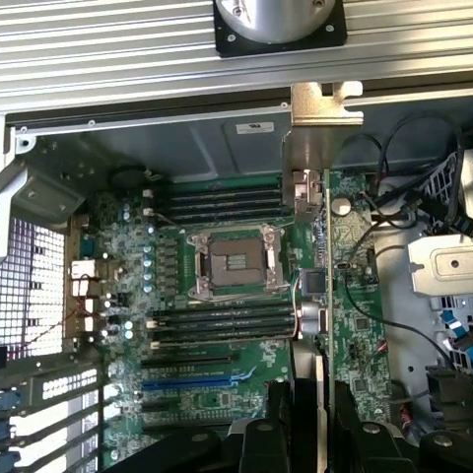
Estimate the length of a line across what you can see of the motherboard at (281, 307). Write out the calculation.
Actual span: about 28.4 cm
Endpoints: (102, 329), (378, 296)
Apparent span = sqrt((378 - 102)^2 + (329 - 296)^2) = 278 px
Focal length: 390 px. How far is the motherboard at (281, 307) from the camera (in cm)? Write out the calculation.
Distance = focal length * actual span / apparent span = 390 * 28.4 / 278 = 39.8 cm
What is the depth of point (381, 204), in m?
0.412
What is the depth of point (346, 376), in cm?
37.8
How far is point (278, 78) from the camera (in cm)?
46.5
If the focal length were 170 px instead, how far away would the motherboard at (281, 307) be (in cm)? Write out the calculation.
Distance = focal length * actual span / apparent span = 170 * 28.4 / 278 = 17.4 cm
